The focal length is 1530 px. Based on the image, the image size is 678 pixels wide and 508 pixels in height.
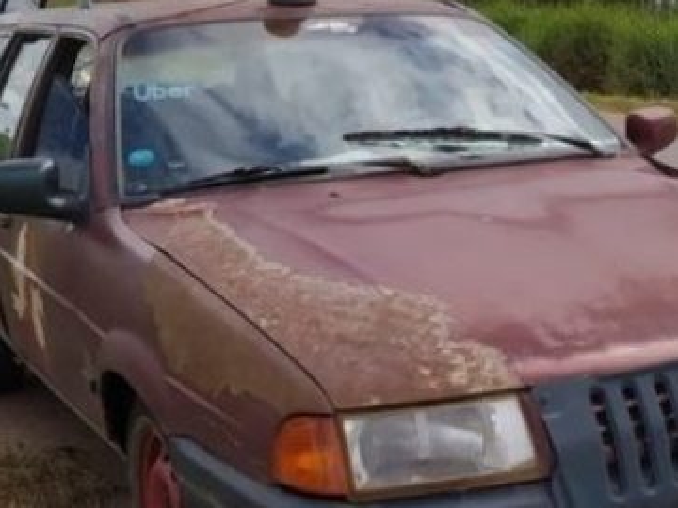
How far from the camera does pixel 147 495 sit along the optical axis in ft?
12.5

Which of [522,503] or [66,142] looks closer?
[522,503]

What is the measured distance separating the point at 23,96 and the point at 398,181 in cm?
168

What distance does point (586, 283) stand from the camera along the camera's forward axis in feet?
10.5

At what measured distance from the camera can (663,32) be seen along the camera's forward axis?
24.5 meters

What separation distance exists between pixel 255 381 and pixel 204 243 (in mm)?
667

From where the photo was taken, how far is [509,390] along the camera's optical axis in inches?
114

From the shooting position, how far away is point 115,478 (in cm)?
501

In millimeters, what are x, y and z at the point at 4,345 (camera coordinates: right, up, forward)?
(-1325, -362, 6017)

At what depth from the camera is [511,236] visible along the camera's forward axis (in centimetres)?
350

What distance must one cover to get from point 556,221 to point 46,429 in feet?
9.00

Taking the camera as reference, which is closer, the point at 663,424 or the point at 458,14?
the point at 663,424

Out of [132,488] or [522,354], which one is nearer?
[522,354]

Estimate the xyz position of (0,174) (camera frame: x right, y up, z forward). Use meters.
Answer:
(-0.91, 0.22, 4.08)

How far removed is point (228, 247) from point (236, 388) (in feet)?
1.81

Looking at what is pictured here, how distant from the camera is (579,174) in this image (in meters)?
4.13

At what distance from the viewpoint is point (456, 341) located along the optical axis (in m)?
2.99

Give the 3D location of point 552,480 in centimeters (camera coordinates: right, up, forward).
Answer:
(40, -42, 286)

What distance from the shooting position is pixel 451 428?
290 centimetres

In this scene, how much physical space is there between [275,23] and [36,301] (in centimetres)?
112

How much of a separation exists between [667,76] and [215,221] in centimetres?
2144

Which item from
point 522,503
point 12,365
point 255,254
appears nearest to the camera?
point 522,503

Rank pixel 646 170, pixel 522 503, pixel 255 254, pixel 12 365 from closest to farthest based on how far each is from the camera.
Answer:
1. pixel 522 503
2. pixel 255 254
3. pixel 646 170
4. pixel 12 365
